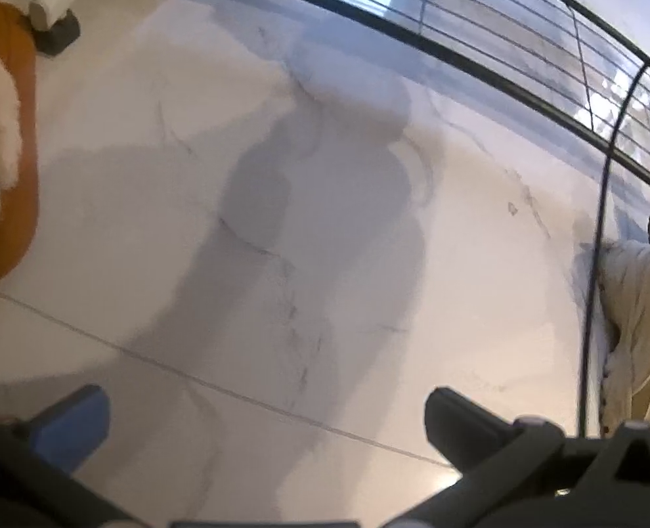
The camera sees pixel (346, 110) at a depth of 43.4 cm.
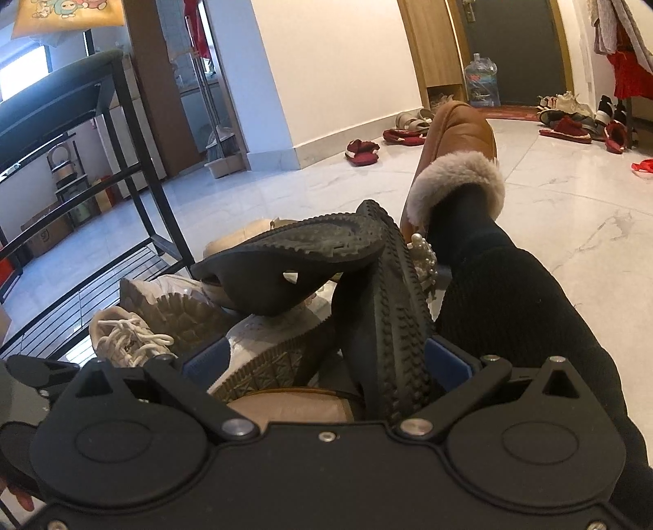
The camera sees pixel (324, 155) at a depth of 119.4 cm.
